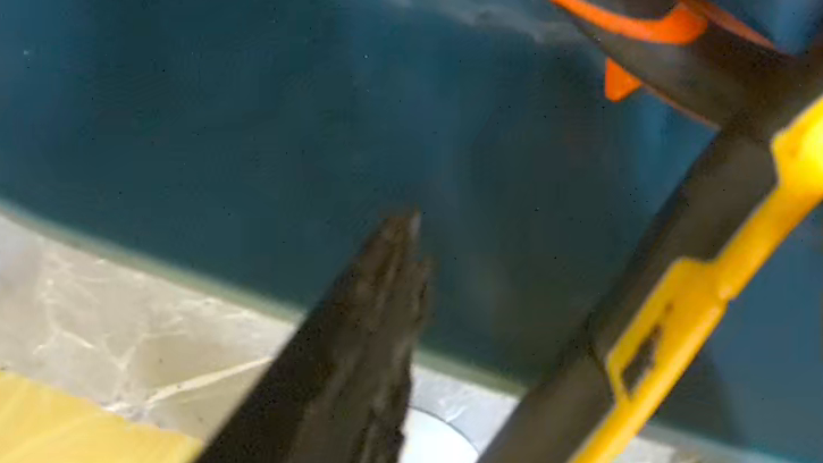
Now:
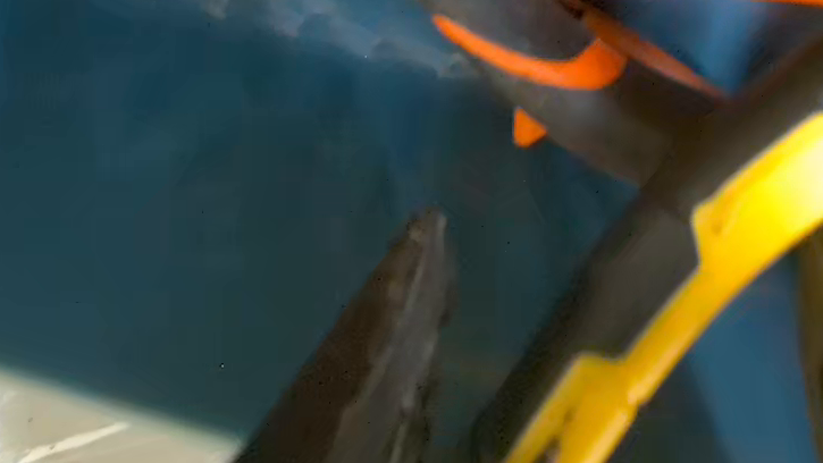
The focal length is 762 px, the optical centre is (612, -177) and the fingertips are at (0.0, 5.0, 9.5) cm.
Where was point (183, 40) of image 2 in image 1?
[313, 9]
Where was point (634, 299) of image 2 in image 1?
[722, 213]
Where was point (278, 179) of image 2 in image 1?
[401, 127]
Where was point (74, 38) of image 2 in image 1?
[222, 7]
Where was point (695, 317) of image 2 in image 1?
[775, 227]
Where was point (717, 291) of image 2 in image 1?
[794, 205]
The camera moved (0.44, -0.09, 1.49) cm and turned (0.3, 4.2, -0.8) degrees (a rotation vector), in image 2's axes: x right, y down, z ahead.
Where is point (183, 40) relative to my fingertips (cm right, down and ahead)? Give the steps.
Same point in image 1: (313, 9)
Lens distortion: small
Corrected for the turn = (313, 9) rotated by (-0.3, -4.2, 0.8) degrees = (243, 15)
Parallax in x = 243 - 183 = 60 px
Pixels from centre = 243 - 612 = -369 px
Depth = (focal length * move right - pixels from centre * move ahead) / parallax = (762 * 0.44 - (-369) * 1.49) / 60 = (335.28 - (-549.81)) / 60 = 885.09 / 60 = 14.8 cm
Right of the camera ~ -8.4 cm
Down from the camera ~ 4.0 cm
Offset = (right, down, depth) - fingertips = (-8.4, 4.0, 14.8) - (0.0, 5.0, 9.5) = (-8.4, -1.0, 5.3) cm
Is that point where the fingertips would close? no
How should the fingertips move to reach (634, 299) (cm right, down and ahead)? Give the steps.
Same point in image 1: (722, 213)
Lens distortion: small
Corrected for the turn = (722, 213) rotated by (-0.3, -4.2, 0.8) degrees = (660, 216)
Parallax in y = 216 - 299 = -83 px
Pixels from centre = 216 - (-177) = 393 px
Depth = (focal length * move down - pixels from centre * move ahead) / parallax = (762 * (-0.09) - 393 * 1.49) / (-83) = (-68.58 - 585.57) / (-83) = -654.15 / (-83) = 7.9 cm
Right of the camera ~ 0.2 cm
Down from the camera ~ 4.6 cm
Offset = (right, down, depth) - fingertips = (0.2, 4.6, 7.9) - (0.0, 5.0, 9.5) = (0.2, -0.4, -1.6) cm
Is that point where the fingertips would close? maybe
